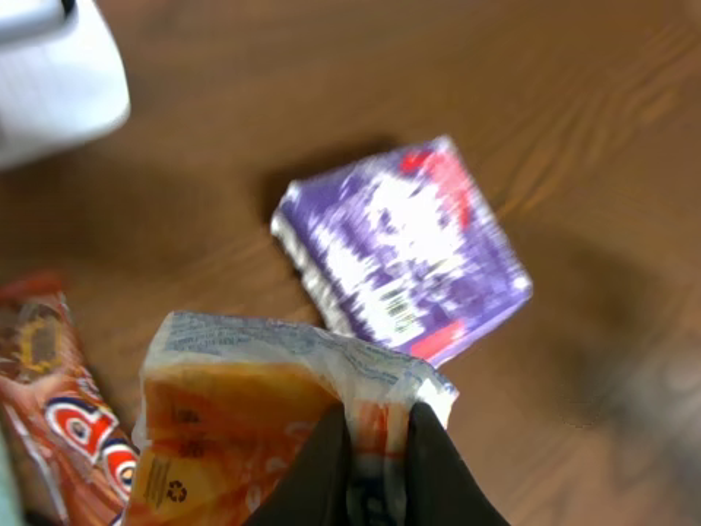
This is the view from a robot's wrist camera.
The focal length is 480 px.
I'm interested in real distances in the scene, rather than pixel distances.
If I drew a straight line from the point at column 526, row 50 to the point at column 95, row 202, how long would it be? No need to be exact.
0.41 metres
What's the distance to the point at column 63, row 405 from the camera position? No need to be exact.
0.21 metres
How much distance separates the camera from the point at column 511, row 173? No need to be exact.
0.40 metres
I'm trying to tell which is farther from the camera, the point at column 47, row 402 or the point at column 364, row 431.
the point at column 47, row 402
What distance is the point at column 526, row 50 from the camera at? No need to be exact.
0.46 metres
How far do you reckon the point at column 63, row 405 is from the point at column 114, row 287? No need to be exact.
0.07 metres
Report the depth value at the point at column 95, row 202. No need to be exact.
0.28 metres
